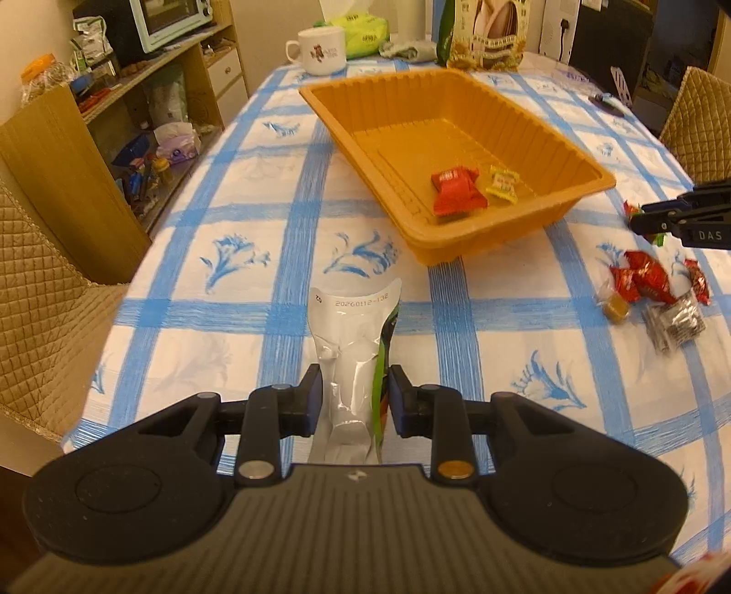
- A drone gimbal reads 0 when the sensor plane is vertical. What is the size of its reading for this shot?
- 56°
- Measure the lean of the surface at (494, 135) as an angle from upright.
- 17°
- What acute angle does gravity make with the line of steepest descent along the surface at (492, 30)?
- 0°
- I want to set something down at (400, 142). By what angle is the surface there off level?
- 1°
